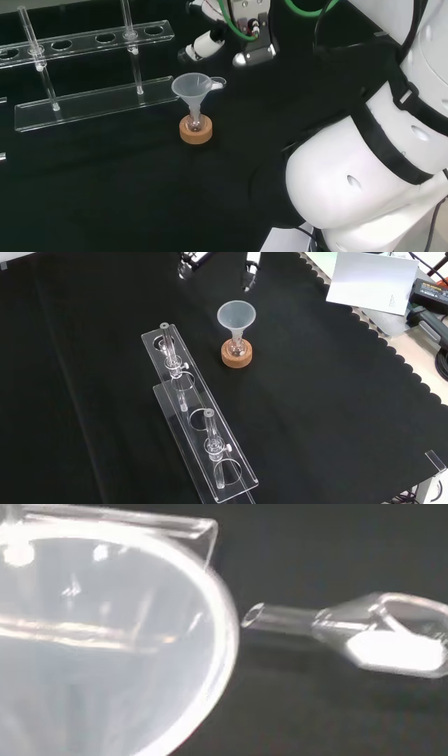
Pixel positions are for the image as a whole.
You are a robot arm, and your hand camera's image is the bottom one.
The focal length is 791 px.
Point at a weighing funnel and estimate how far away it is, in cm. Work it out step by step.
Position in the image: (395, 640)
Opposite edges: (353, 662), (363, 597)
Apparent size = sqrt((363 - 353)^2 + (662 - 597)^2) = 66 px
Real size: about 3.2 cm
Distance = focal length * real size / apparent size = 791 * 3.2 / 66 = 38.4 cm
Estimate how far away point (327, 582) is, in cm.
42.3
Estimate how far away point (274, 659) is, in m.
0.386
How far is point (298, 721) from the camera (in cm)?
36.1
